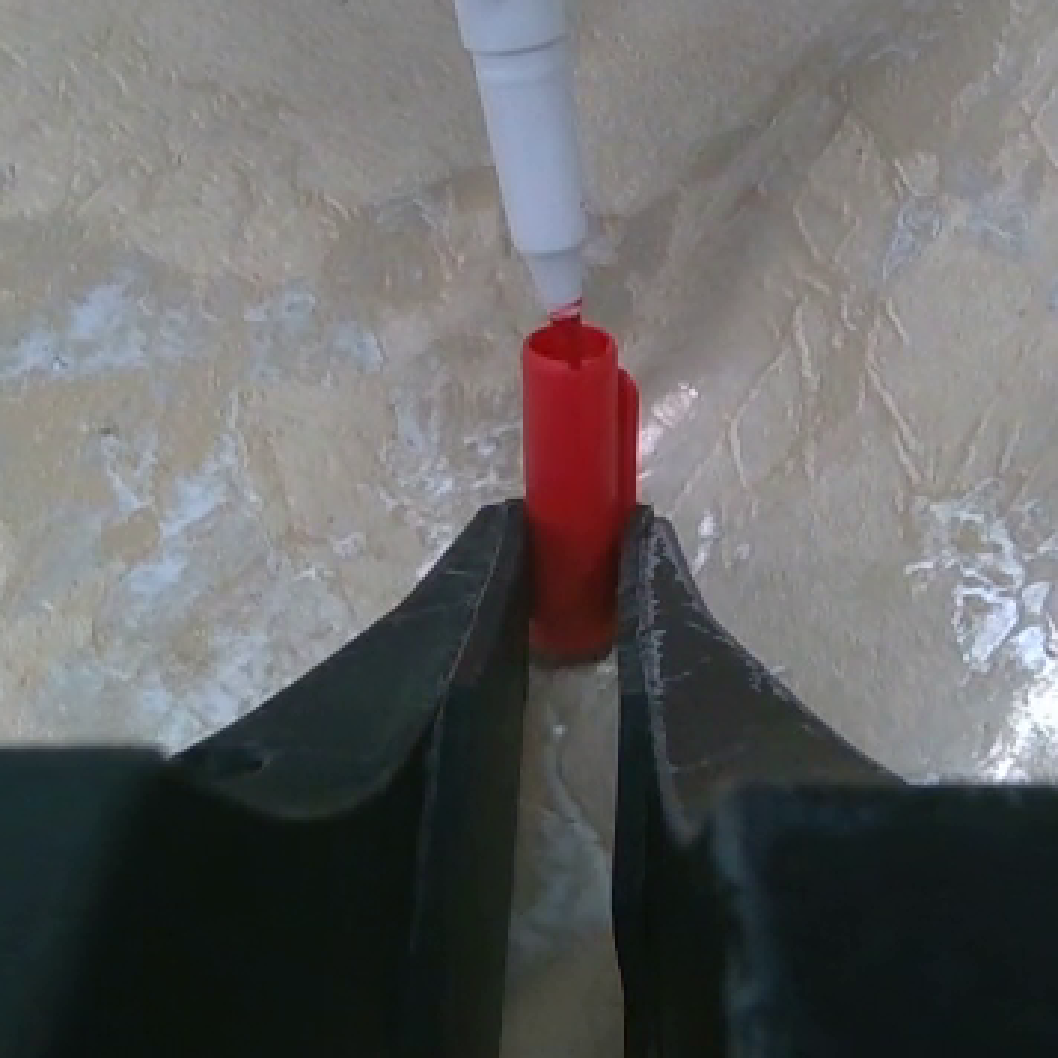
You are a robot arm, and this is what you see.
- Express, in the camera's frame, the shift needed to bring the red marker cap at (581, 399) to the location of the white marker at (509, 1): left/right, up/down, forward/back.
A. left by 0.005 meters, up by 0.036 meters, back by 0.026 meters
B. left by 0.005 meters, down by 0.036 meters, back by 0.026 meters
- A.
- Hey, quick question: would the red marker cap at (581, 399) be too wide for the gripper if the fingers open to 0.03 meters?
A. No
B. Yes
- A.
